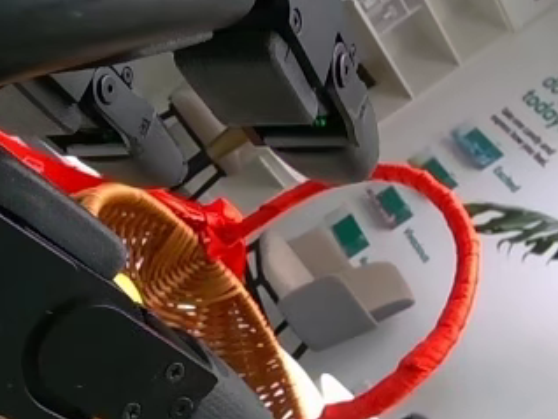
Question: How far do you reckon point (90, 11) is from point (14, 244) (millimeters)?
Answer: About 35 millimeters

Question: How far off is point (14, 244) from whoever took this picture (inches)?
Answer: About 3.5 inches

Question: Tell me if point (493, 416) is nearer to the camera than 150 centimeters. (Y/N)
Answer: N

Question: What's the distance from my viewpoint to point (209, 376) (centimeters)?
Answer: About 10.9 centimeters

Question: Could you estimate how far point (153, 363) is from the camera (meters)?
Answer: About 0.103 meters

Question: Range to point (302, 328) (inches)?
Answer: About 121.8 inches

